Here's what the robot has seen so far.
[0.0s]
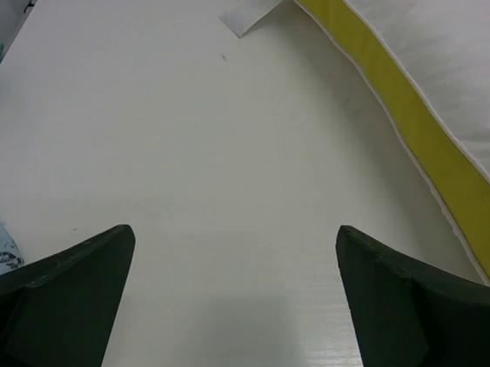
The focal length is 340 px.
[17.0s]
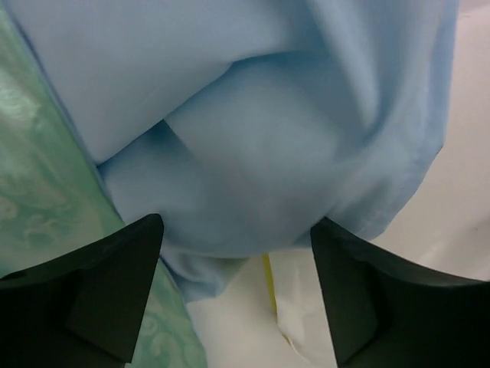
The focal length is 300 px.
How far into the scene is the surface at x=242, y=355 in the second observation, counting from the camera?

approx. 30.4 centimeters

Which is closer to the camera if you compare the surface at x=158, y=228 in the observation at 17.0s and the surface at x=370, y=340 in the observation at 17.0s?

the surface at x=370, y=340 in the observation at 17.0s

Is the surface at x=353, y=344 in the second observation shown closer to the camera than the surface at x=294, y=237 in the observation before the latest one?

yes

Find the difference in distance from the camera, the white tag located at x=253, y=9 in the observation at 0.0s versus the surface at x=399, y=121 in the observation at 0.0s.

approx. 14.0 centimeters

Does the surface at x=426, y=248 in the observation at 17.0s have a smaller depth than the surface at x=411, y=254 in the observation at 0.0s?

no

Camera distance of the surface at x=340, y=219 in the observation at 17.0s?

approx. 14.6 centimeters

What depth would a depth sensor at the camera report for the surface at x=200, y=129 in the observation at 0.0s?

approx. 29.9 centimeters

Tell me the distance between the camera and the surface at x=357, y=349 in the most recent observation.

approx. 8.9 centimeters

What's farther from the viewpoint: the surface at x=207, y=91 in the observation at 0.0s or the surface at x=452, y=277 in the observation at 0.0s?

the surface at x=207, y=91 in the observation at 0.0s

